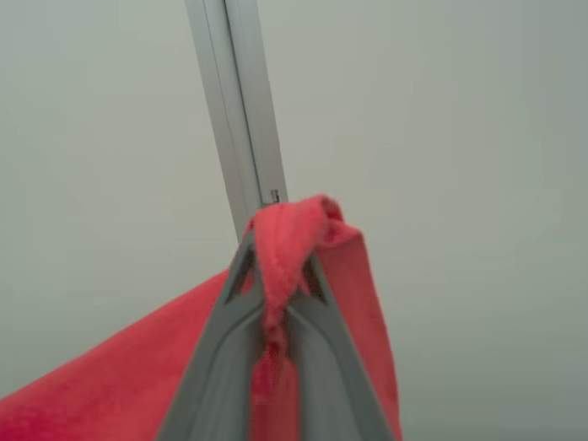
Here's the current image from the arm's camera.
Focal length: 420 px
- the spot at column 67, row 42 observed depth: 17 in.
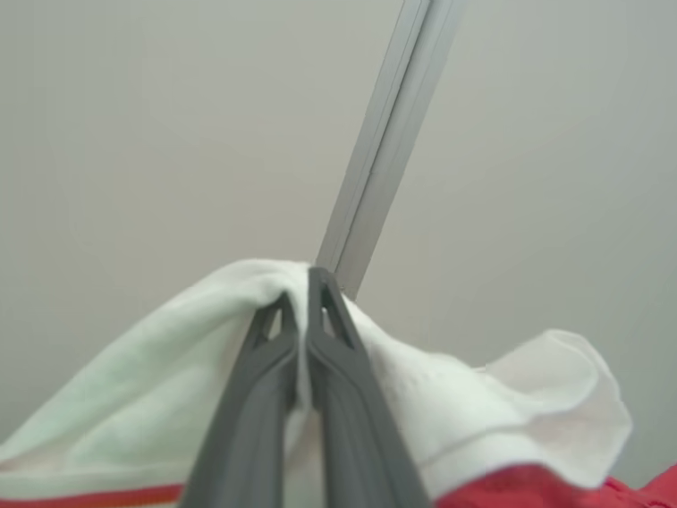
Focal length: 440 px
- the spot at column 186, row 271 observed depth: 17 in.
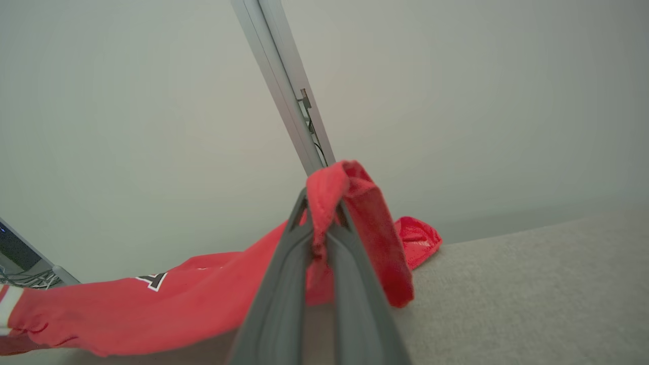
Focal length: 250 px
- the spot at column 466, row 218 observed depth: 20 in.
